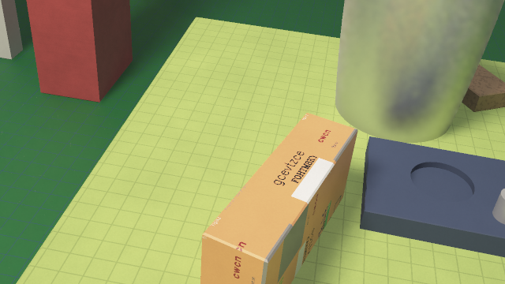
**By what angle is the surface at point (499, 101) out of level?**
approx. 90°

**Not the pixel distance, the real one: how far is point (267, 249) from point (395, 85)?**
approx. 174 millimeters

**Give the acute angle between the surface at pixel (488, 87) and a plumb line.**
approx. 90°

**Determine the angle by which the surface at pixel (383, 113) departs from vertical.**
approx. 5°

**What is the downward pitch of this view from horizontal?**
approx. 35°

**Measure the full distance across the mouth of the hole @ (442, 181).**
approx. 37 millimeters

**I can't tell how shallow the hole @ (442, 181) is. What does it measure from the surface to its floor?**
approx. 4 millimeters

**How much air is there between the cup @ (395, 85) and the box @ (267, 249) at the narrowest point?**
approx. 68 millimeters

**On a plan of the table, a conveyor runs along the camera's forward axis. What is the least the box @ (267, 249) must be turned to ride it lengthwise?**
approx. 24°

